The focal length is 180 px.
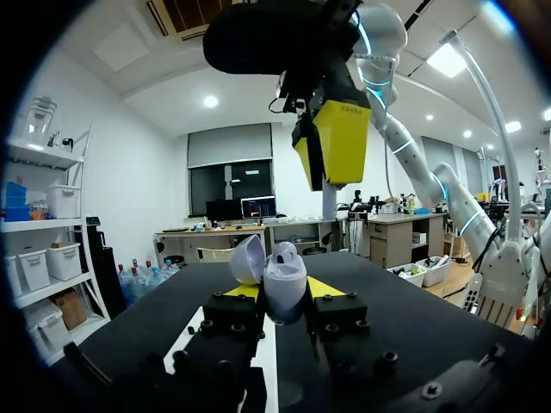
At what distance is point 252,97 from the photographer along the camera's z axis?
208.4 centimetres

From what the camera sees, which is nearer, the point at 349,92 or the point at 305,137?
the point at 349,92

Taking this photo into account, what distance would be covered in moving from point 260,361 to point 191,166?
11.182 feet

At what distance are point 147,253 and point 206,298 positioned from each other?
240.0cm

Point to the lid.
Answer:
[247,259]

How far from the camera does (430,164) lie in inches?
118.66

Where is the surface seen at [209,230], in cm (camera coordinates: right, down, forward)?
(-97.1, 26.1, 223.0)

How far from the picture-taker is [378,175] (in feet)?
9.62

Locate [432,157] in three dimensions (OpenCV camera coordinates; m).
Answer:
(3.438, -1.211, 3.013)

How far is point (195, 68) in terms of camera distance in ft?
4.19

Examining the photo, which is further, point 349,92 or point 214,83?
point 214,83

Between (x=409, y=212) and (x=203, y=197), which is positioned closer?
(x=409, y=212)

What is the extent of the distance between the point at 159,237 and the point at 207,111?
204.3 cm

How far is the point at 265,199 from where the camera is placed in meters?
2.76

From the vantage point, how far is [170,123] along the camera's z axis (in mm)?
2272

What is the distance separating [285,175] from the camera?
9.836ft

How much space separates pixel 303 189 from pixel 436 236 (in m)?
2.17

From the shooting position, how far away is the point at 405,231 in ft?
5.17
